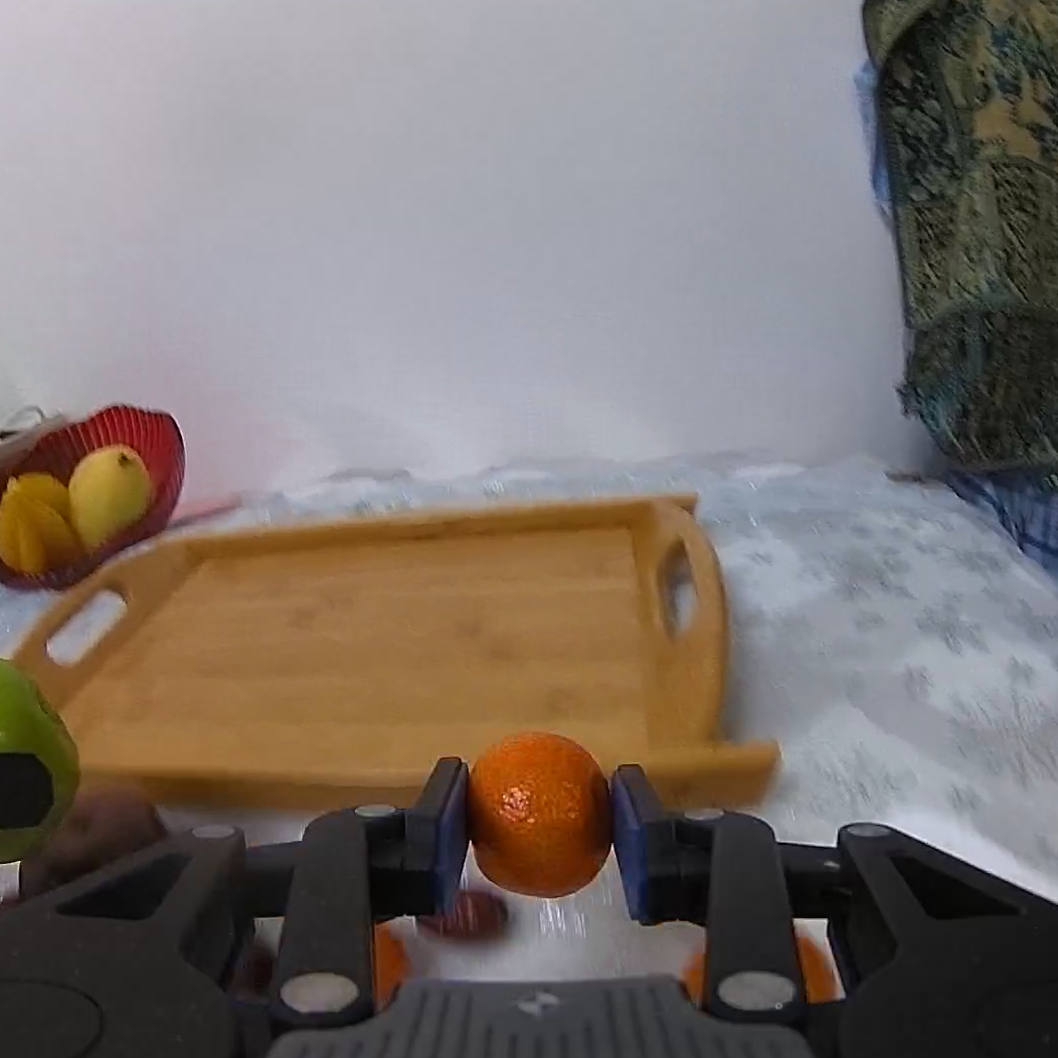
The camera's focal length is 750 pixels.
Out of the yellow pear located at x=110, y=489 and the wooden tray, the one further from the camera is the yellow pear.
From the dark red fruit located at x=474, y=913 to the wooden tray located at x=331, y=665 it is 0.175 m.
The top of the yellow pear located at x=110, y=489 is 0.057 m above the tabletop.
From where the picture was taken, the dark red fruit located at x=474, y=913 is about 0.211 m away.
